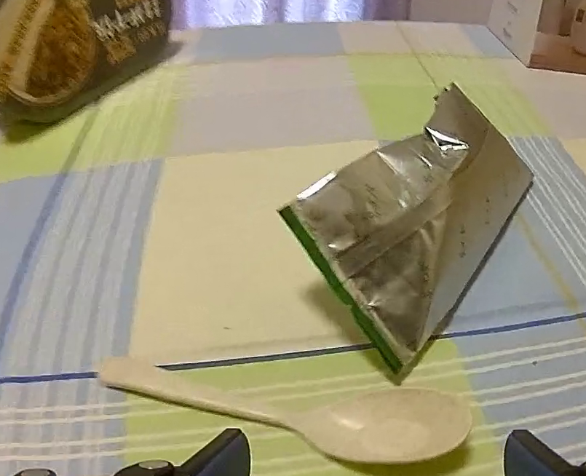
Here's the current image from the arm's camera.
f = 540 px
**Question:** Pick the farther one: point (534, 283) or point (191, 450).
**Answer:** point (534, 283)

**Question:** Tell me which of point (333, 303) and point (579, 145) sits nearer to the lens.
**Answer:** point (333, 303)

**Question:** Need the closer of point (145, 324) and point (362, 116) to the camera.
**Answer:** point (145, 324)

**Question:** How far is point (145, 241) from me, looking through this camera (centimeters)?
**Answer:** 29.2

